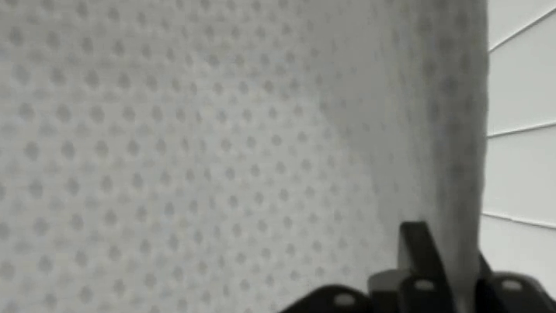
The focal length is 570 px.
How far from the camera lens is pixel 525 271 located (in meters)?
0.45

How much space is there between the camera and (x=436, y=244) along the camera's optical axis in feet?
0.47

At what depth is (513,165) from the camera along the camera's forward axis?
456mm

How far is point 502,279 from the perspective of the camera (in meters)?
0.13

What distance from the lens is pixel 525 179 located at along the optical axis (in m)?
0.43

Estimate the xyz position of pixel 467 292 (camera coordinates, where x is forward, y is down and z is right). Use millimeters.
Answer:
(132, 33, 46)

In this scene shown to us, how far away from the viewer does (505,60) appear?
45.5cm

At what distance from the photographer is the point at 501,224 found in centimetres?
49.3

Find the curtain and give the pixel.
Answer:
(107,157)

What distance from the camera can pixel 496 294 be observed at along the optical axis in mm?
120
